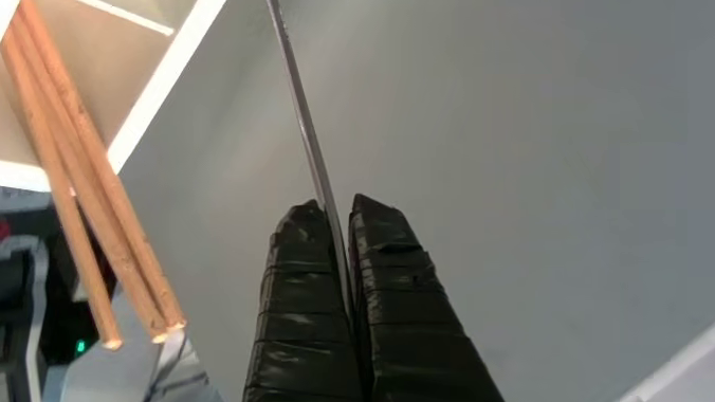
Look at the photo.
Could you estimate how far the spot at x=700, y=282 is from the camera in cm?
17.4
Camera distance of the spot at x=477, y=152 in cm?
22.5
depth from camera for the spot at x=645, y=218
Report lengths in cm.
18.6
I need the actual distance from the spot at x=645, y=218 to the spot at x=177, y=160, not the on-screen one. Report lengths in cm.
21.4
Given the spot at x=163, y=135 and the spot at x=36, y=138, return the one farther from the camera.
spot at x=163, y=135
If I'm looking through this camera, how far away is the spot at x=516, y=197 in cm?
21.3
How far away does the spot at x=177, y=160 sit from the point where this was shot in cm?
32.5
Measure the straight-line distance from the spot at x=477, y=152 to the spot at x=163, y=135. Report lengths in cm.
17.5
